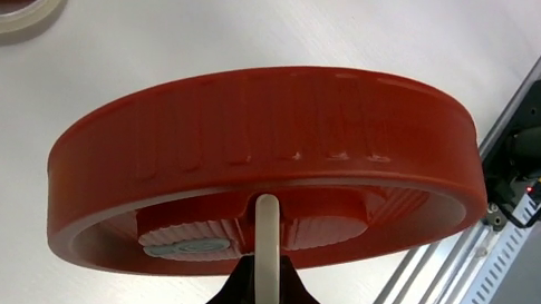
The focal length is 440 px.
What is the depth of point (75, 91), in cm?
33.7
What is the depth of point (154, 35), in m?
0.36
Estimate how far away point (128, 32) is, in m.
0.35
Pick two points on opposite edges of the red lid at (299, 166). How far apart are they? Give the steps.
Actual span ≈ 11.1 cm
Endpoints: (49, 186), (478, 153)
Span in pixels = √((478 − 49)² + (186 − 153)²) = 430 px
